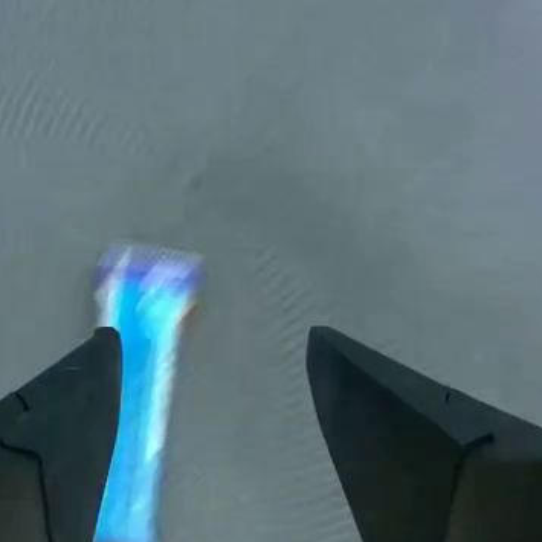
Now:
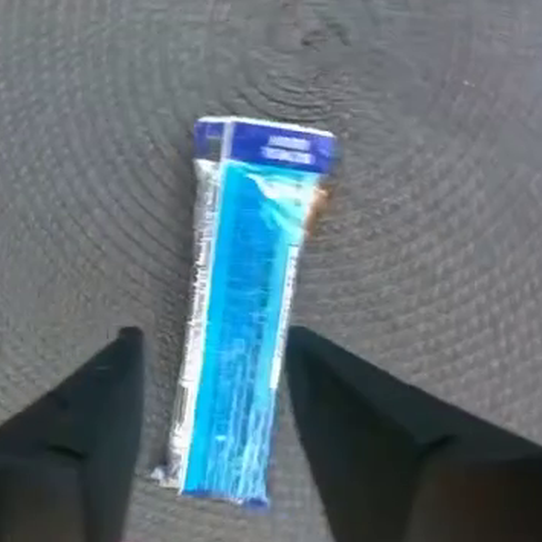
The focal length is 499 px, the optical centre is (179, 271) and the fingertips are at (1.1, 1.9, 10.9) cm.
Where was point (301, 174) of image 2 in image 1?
[174, 291]
